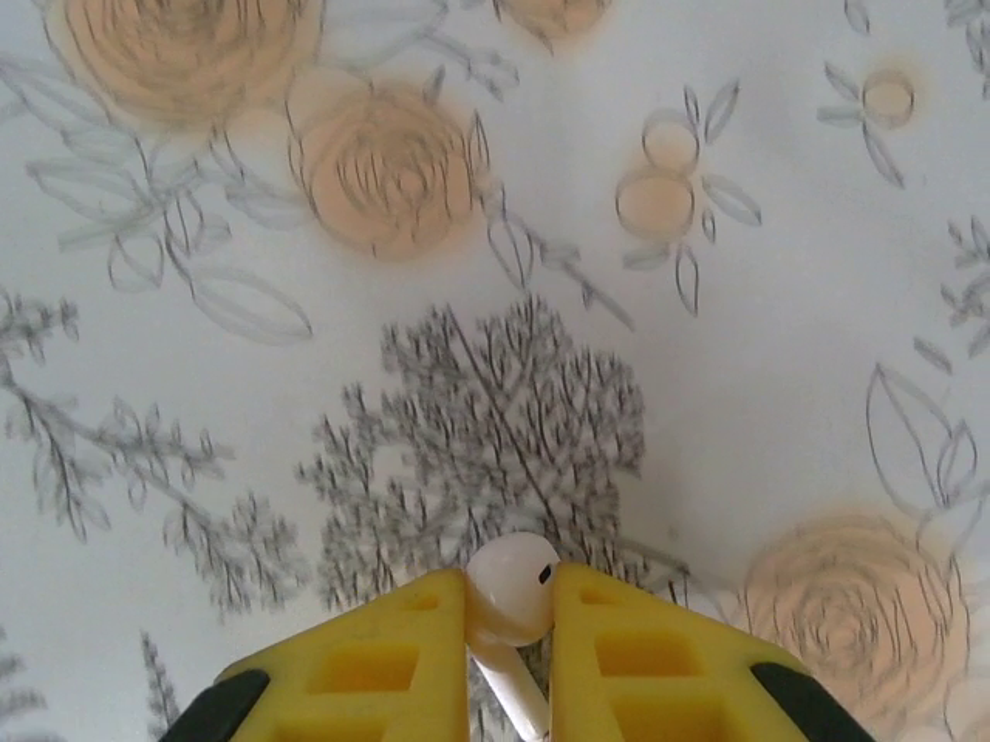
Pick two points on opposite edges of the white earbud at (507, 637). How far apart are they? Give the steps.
Actual size ≈ 2.8 cm
Edge pixels: (504, 707), (513, 534)
Apparent size = √((513 - 504)² + (707 - 534)²) = 173 px
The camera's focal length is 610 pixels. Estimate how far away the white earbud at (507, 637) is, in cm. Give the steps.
Distance = focal length × actual size / apparent size = 610 × 2.8 / 173 = 9.9 cm
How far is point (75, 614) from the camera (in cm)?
9.5
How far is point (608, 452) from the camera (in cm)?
9.7
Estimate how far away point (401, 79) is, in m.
0.095
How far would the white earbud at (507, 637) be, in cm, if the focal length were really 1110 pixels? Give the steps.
Distance = focal length × actual size / apparent size = 1110 × 2.8 / 173 = 18.0 cm
